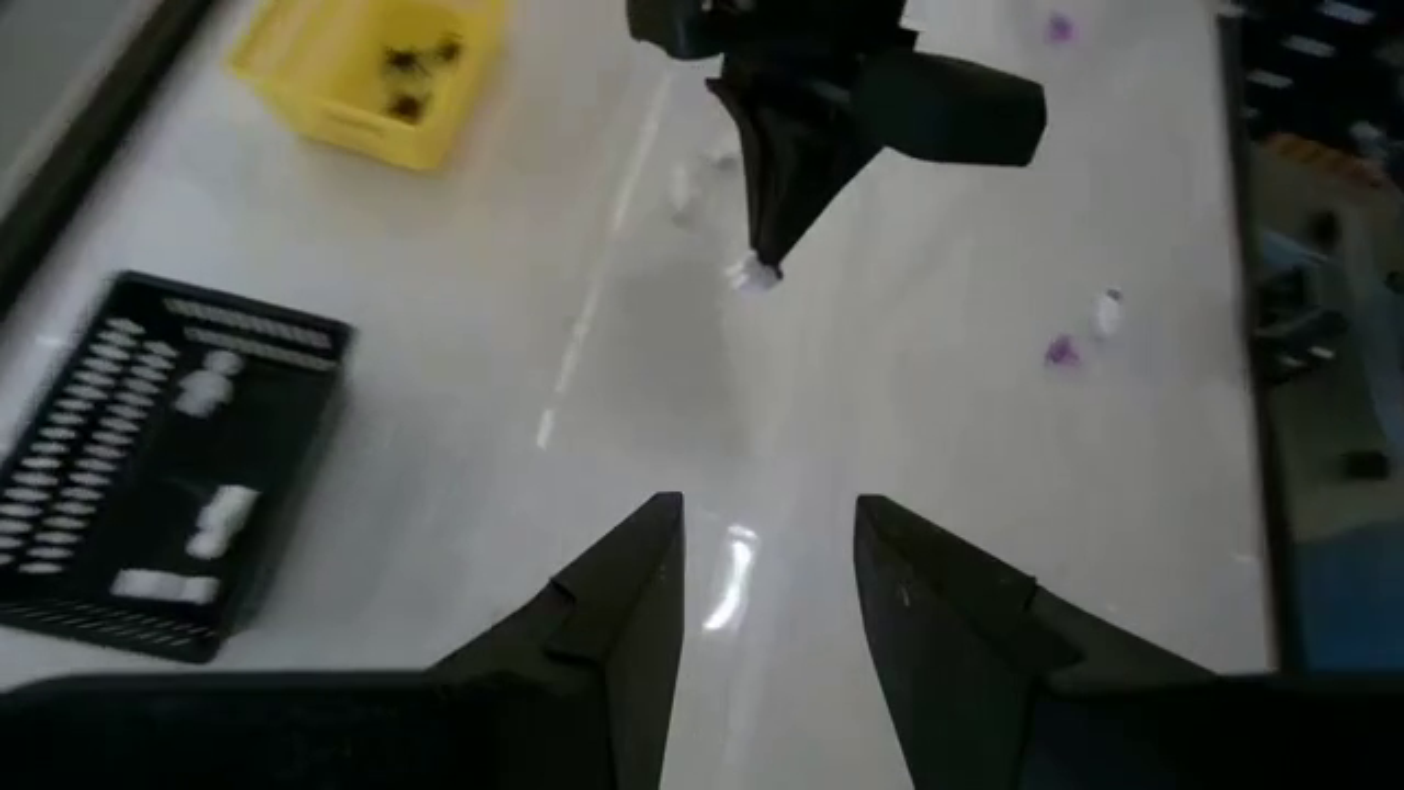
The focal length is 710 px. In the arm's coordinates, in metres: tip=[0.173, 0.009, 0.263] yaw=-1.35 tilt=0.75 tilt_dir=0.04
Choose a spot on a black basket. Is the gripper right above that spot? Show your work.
Black basket: pixel (119, 464)
Going straight down, the gripper lands at: (645, 639)
Gap right in the picture ≈ -0.256 m
Gap up in the picture ≈ 0.076 m
Picture right, in the arm's axes = (cos(yaw), sin(yaw)) = (cos(-1.35), sin(-1.35)) = (0.219, -0.976)
Picture up, in the arm's axes = (-sin(yaw), cos(yaw)) = (0.976, 0.219)
Move = gap right * picture right + gap up * picture up = -0.256 * (0.219, -0.976) + 0.076 * (0.976, 0.219) = (0.018, 0.267) m
Target = tip + move = (0.173, 0.009) + (0.018, 0.267) = (0.191, 0.276) m
Length of the move = sqrt(0.018^2 + 0.267^2) = 0.268 m
Lined up (within 0.02 m)? 0.268 >= 0.02, so no
